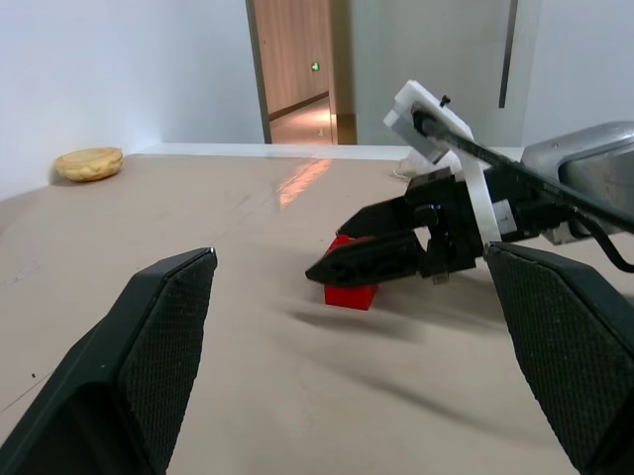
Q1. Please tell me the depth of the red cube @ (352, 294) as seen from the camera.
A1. 25.2 cm

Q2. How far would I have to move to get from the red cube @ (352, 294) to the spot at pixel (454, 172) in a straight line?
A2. 9.7 cm

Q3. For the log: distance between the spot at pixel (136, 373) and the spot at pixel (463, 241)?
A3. 19.7 cm

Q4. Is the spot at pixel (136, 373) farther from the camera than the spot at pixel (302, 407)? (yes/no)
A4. no

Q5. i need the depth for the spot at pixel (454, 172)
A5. 22.3 cm

